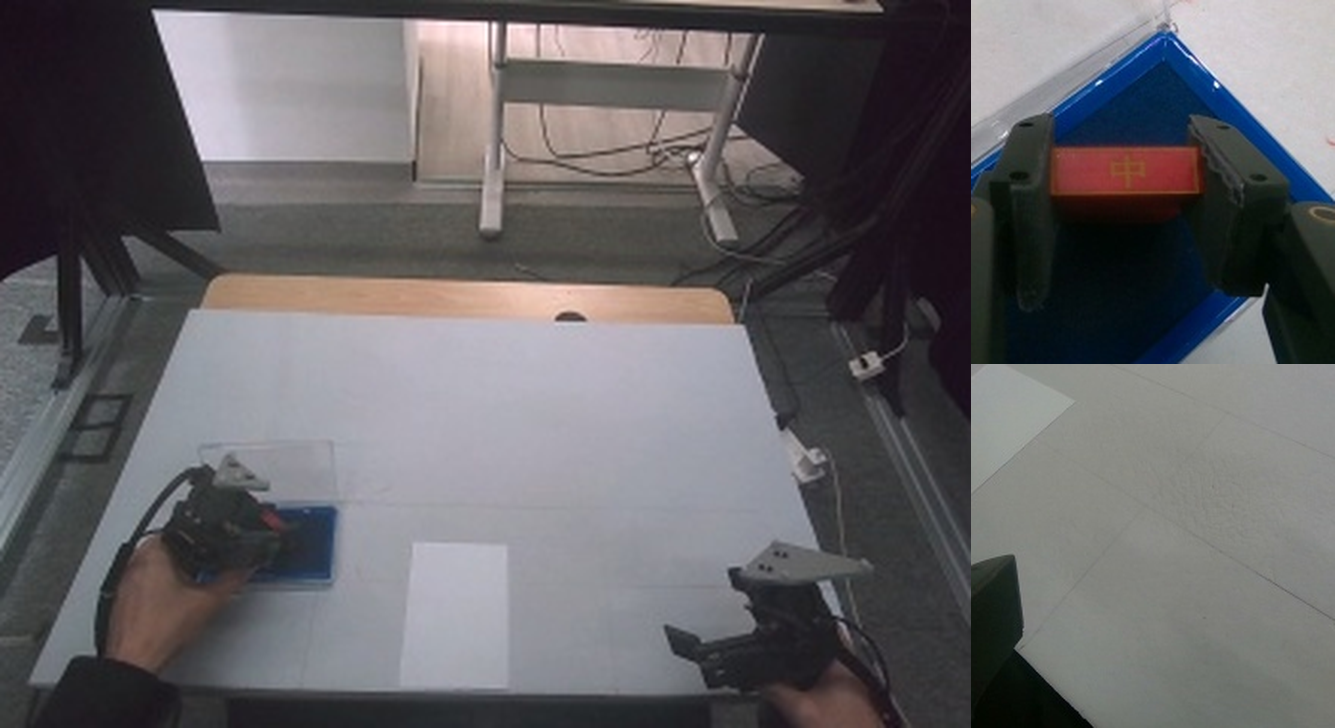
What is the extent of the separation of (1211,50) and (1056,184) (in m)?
0.10

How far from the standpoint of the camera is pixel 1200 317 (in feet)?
0.40

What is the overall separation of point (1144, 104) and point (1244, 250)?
0.220 ft

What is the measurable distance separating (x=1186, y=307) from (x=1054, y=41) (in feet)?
0.35

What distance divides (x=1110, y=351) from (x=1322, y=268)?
0.230ft

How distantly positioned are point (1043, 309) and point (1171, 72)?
87 mm

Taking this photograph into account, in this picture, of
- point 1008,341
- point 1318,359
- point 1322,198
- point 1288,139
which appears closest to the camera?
point 1318,359

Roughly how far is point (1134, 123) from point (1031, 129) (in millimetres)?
43

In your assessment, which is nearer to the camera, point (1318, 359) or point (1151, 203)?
point (1318, 359)

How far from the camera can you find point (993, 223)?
7.2cm

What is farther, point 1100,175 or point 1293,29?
point 1293,29

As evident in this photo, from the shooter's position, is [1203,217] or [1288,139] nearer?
[1203,217]

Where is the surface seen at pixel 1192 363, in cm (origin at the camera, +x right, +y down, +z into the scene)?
(1.2, 5.7, 13.3)

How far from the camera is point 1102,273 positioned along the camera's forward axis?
0.12 m

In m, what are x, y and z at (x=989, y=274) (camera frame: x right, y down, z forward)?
(-0.025, 0.014, 0.059)

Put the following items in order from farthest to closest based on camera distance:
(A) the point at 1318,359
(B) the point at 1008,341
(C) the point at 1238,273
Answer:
(B) the point at 1008,341 > (C) the point at 1238,273 > (A) the point at 1318,359

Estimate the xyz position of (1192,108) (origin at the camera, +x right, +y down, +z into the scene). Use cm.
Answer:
(1.2, -2.4, 14.0)

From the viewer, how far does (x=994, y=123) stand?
0.14 meters

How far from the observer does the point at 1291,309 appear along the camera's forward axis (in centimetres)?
8.1

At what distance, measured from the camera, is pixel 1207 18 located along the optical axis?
0.551 feet

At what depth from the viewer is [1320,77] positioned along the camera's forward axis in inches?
6.60

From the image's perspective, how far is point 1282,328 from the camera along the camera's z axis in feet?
0.27

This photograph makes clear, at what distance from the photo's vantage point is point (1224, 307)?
0.406 feet
